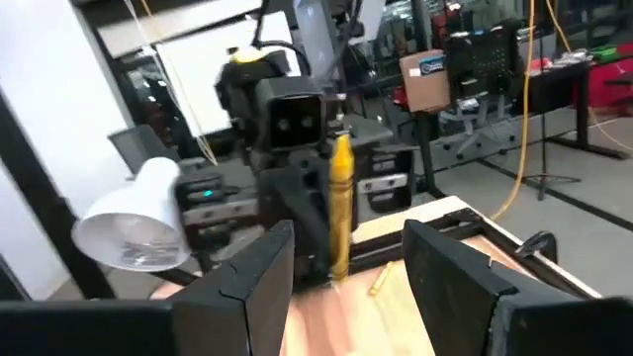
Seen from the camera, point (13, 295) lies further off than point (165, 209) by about 1.52 m.
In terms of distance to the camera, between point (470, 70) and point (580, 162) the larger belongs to point (580, 162).
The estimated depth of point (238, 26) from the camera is 2.74 m.
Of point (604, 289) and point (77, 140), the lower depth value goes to point (604, 289).
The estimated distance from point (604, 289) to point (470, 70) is 1.33 m.
